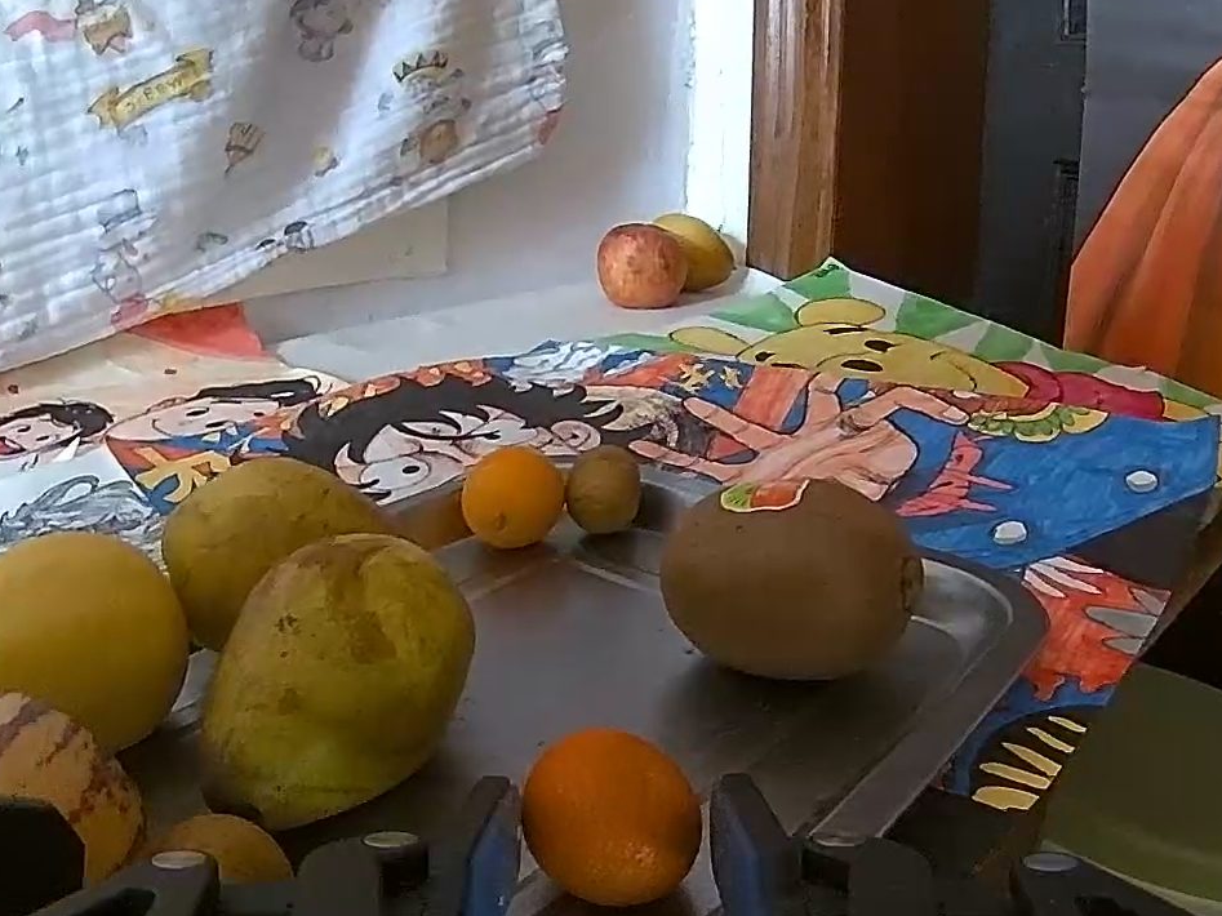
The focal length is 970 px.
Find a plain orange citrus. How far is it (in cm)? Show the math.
Pixel: (613, 817)
Opposite edges: (611, 729), (611, 907)
Size in the image = 907 − 729 = 178 px
Physical size ≈ 2.8 cm
Depth = focal length × physical size ÷ size in the image = 970 × 2.8 ÷ 178 = 15.3 cm
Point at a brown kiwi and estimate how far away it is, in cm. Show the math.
Pixel: (787, 579)
Opposite edges: (660, 580), (921, 580)
Size in the image = 921 − 660 = 261 px
Physical size ≈ 6.3 cm
Depth = focal length × physical size ÷ size in the image = 970 × 6.3 ÷ 261 = 23.4 cm
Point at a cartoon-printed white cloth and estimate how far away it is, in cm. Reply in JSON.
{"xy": [65, 3], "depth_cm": 36.5}
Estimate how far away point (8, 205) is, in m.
0.393
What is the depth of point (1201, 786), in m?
0.570
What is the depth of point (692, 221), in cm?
65.9
